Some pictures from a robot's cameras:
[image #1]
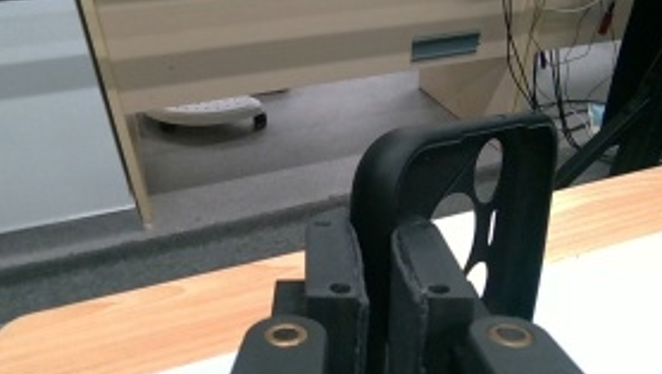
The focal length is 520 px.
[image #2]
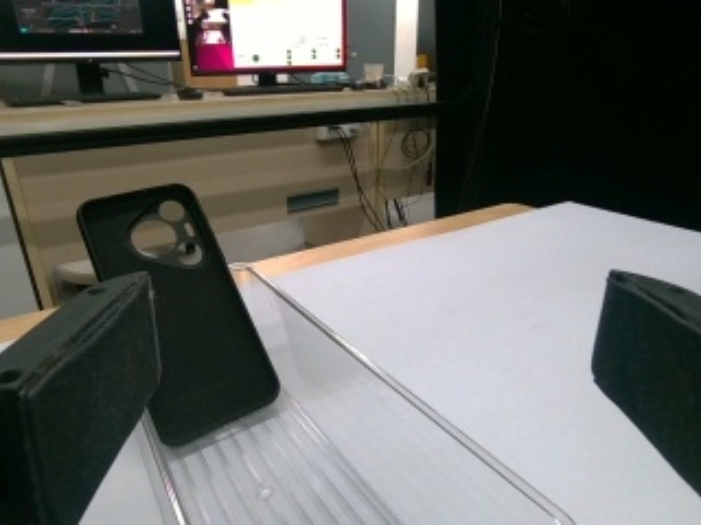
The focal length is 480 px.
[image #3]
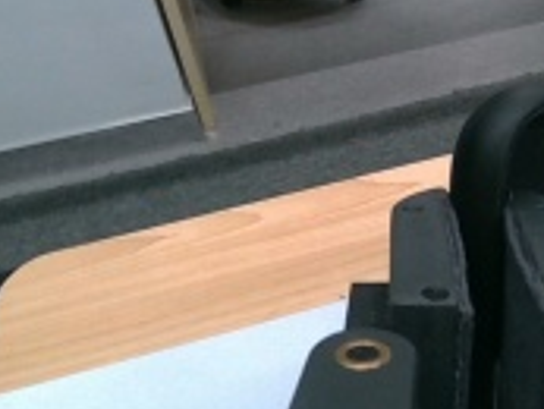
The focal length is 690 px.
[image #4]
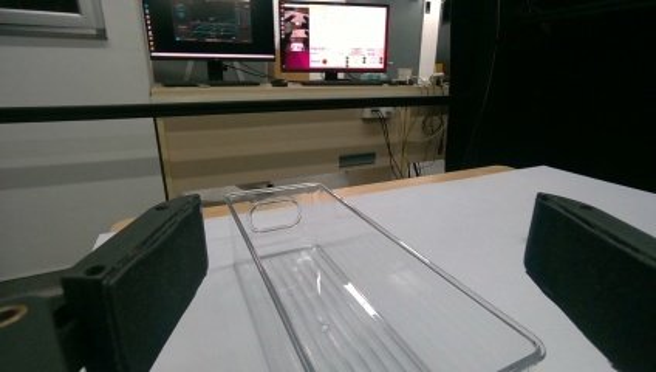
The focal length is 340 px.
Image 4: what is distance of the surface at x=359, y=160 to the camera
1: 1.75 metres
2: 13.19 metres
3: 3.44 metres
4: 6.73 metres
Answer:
1
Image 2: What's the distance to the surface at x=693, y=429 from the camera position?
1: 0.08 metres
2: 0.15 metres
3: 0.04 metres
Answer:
1
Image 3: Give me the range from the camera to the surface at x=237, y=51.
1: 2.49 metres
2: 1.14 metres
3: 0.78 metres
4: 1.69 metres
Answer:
4
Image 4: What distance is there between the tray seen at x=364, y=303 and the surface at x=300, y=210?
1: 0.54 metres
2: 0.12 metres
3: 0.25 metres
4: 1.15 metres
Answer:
2
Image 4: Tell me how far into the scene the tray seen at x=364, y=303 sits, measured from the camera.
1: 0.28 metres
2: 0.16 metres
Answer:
1
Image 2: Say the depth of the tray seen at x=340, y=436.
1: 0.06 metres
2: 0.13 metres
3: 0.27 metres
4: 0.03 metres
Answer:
3
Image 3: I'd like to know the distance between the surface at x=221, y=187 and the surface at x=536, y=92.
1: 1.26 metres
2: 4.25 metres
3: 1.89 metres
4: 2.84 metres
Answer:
1
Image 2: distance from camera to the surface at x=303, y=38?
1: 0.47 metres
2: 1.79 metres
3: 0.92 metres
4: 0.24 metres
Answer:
2
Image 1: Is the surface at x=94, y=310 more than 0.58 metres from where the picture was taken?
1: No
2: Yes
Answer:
1
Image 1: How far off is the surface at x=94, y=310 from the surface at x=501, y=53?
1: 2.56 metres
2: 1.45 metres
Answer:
2
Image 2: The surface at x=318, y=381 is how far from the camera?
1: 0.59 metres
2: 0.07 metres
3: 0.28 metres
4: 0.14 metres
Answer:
3
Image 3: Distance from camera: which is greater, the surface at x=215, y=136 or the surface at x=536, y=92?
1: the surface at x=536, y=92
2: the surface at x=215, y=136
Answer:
2
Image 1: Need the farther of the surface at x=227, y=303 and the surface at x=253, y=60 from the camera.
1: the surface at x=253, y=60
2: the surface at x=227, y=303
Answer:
1
